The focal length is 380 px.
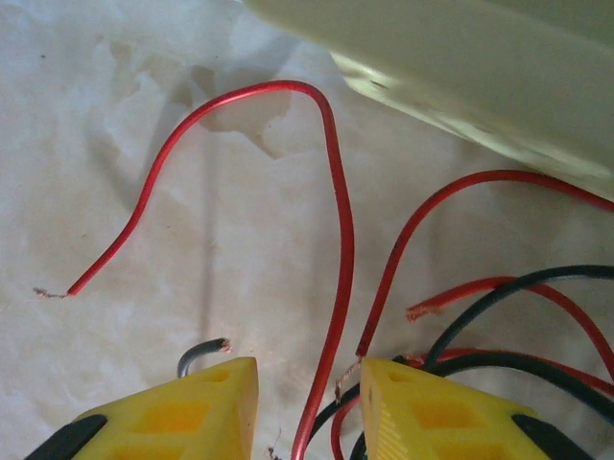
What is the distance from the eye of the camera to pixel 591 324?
116 millimetres

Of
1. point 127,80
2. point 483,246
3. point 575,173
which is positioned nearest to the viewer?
point 575,173

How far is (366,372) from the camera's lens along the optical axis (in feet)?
0.285

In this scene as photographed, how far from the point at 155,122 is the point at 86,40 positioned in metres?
0.044

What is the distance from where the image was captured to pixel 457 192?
0.122 meters

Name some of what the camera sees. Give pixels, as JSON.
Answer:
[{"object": "thin red cable", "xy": [345, 221]}]

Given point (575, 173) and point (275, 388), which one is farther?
point (275, 388)

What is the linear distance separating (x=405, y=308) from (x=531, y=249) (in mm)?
44

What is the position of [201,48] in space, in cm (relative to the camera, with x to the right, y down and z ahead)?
(-3.8, -6.8, 13.6)

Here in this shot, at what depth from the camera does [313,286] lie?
0.442 feet

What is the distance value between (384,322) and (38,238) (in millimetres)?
147

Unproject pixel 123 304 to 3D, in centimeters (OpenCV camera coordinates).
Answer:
(-7.5, 2.9, 15.2)

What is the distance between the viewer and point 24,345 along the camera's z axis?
0.165 metres

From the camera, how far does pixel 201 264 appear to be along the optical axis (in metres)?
0.143

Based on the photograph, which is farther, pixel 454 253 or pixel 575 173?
pixel 454 253

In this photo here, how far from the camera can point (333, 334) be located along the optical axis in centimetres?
13.4

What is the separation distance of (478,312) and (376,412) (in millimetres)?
63

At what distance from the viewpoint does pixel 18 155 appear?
6.21 inches
